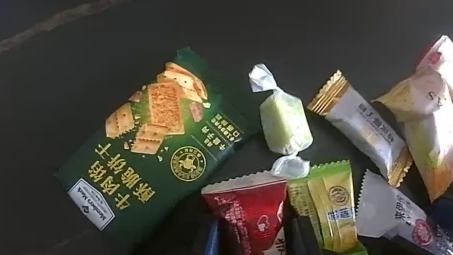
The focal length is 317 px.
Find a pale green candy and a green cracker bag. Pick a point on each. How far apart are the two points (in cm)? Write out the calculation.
Pale green candy: pixel (285, 125), depth: about 13.3 cm
Green cracker bag: pixel (156, 140), depth: about 12.2 cm
Difference in the image plane: about 5.2 cm
Depth difference = 13.3 - 12.2 = 1.1 cm
Distance = sqrt(difference in the image plane^2 + depth difference^2) = sqrt(5.2^2 + 1.1^2) = 5.3 cm
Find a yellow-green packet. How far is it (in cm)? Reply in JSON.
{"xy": [331, 213], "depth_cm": 12.9}
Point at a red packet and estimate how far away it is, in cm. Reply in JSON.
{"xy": [259, 248], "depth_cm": 11.4}
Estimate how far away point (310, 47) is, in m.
0.157
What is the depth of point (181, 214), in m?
0.120
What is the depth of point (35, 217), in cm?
11.5
